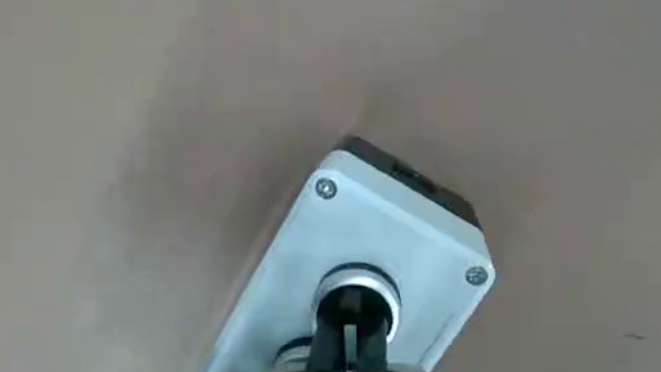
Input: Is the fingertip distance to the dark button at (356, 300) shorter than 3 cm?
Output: yes
